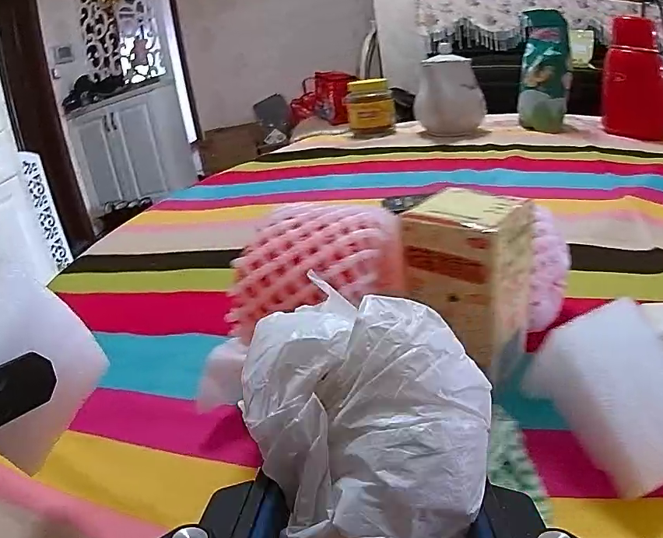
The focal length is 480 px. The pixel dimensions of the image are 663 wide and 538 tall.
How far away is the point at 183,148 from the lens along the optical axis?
3.35 metres

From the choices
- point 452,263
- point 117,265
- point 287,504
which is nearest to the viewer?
point 287,504

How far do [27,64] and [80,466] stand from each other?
11.722 feet

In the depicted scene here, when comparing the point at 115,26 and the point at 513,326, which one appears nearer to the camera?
the point at 513,326

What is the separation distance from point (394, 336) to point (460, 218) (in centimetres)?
11.6

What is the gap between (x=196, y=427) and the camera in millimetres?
251

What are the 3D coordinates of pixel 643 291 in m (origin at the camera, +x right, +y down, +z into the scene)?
(0.227, 0.010, 0.299)

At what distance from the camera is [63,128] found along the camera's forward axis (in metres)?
3.02

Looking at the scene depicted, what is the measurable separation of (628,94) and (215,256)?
2.471 feet

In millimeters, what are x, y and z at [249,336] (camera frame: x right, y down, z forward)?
(-38, 30, 218)

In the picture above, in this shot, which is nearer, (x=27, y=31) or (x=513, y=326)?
(x=513, y=326)

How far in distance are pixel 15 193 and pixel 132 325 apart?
6.156 ft

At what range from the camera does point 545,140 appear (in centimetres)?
72.8

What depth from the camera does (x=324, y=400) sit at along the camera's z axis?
0.10 meters

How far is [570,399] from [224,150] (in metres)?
4.27

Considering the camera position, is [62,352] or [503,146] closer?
[62,352]

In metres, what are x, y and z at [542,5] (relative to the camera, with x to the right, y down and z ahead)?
(1.050, -1.421, 2.067)

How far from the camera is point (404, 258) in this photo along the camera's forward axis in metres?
0.23

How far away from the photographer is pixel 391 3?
2.49 meters

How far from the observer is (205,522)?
3.28 inches

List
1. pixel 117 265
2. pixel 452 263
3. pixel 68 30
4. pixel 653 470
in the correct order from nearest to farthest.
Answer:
pixel 653 470 → pixel 452 263 → pixel 117 265 → pixel 68 30

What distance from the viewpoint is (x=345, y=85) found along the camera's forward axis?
2.79 meters

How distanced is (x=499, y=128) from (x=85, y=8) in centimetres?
356.7
